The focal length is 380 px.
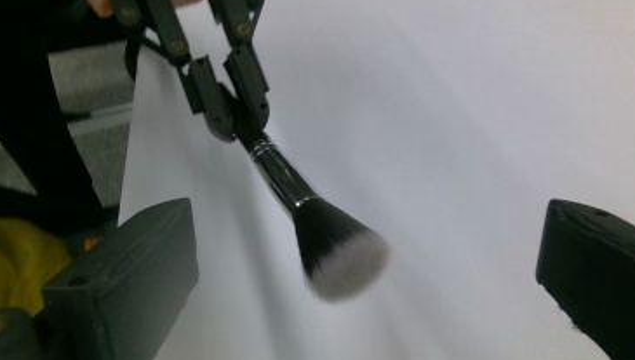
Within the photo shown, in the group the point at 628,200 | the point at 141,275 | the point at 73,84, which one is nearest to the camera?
the point at 141,275

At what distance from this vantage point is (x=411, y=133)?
0.261 metres

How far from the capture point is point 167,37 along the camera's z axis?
0.561 ft

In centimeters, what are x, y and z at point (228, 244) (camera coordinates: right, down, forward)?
(-5.0, 3.7, 21.8)

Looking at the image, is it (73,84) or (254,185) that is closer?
(254,185)

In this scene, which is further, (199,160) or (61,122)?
(61,122)

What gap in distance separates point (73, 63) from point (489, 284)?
72.28 inches

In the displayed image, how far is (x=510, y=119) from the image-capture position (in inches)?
10.29

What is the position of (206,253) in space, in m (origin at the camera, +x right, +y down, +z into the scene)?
(-0.063, 0.041, 0.216)

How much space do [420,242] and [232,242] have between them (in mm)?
107

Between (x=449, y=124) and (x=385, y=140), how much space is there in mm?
48

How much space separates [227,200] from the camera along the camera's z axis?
23.8cm

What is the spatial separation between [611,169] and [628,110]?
0.208 feet

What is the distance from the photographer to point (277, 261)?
209 millimetres

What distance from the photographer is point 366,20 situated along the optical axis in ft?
1.170

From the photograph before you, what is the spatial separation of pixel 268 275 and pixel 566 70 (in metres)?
0.275

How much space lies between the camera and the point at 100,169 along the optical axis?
120.8 centimetres

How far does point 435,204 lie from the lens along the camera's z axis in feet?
0.731

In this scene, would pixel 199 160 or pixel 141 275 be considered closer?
pixel 141 275

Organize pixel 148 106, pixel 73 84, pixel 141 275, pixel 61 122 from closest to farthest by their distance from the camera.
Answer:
pixel 141 275
pixel 148 106
pixel 61 122
pixel 73 84

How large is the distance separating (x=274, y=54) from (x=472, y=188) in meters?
0.205

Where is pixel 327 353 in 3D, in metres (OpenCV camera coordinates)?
(0.005, 0.082, 0.176)

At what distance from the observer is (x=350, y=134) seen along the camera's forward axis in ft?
0.869
